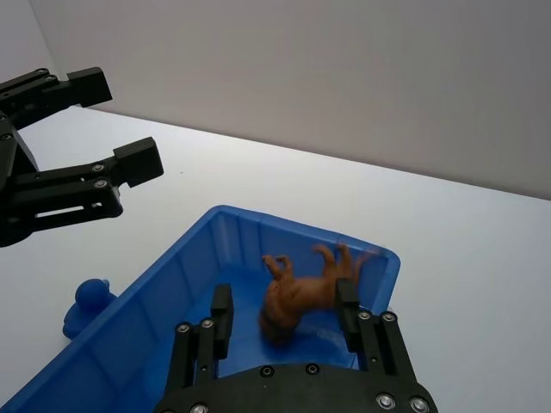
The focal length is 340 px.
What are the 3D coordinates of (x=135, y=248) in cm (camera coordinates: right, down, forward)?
(-16.0, 4.8, 39.1)

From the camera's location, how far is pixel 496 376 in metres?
0.260

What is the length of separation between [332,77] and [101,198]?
401 mm

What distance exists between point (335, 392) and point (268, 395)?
0.020m

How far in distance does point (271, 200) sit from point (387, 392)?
354mm

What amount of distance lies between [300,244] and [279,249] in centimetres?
2.4

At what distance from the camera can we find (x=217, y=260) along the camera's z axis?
1.106 feet

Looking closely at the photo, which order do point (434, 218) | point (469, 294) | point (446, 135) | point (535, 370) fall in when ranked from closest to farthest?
1. point (535, 370)
2. point (469, 294)
3. point (434, 218)
4. point (446, 135)

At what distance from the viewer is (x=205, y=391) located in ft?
0.341

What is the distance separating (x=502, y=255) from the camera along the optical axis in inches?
13.95

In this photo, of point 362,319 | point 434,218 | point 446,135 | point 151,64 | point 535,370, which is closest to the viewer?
point 362,319

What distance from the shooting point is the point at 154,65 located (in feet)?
1.927

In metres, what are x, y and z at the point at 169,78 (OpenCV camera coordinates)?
(-0.184, -0.225, 0.590)

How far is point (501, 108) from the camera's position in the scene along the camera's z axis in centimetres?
40.2

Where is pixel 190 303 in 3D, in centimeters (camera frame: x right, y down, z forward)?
(-7.5, 8.7, 30.6)

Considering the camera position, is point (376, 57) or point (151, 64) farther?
point (151, 64)

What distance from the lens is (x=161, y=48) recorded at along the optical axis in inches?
22.06

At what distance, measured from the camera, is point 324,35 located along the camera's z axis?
1.448 ft

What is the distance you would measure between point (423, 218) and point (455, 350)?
16.7cm

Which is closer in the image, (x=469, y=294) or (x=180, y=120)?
(x=469, y=294)

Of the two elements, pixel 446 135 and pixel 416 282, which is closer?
pixel 416 282

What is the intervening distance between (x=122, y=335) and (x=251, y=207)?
23.0 cm

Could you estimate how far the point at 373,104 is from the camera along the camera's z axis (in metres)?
0.466
